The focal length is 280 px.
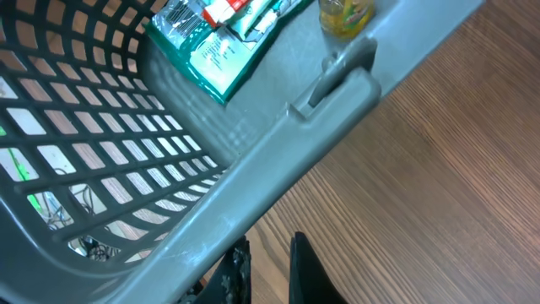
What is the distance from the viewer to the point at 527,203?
0.973 ft

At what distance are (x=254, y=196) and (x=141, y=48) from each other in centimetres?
36.4

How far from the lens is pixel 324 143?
6.6cm

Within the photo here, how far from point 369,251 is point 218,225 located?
1.035 ft

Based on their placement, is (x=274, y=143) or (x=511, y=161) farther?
(x=511, y=161)

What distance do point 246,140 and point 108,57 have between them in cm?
18.8

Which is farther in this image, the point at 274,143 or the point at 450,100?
the point at 450,100

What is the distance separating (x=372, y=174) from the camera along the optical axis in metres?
0.33

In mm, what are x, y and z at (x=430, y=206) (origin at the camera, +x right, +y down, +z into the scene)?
(188, 63, 319)

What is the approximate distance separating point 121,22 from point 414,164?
385 mm

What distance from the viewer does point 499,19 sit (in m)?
0.30

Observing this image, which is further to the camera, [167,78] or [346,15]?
[167,78]

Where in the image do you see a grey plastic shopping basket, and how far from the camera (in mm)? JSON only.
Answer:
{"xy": [278, 160], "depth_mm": 68}

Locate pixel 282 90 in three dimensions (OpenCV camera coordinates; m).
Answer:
(0.013, -0.072, 0.320)

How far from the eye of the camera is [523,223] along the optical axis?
298 mm

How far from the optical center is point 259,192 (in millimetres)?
70

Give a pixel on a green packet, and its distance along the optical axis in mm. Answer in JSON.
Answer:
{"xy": [224, 42], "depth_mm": 322}

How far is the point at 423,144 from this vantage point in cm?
31.9

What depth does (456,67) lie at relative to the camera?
12.25 inches
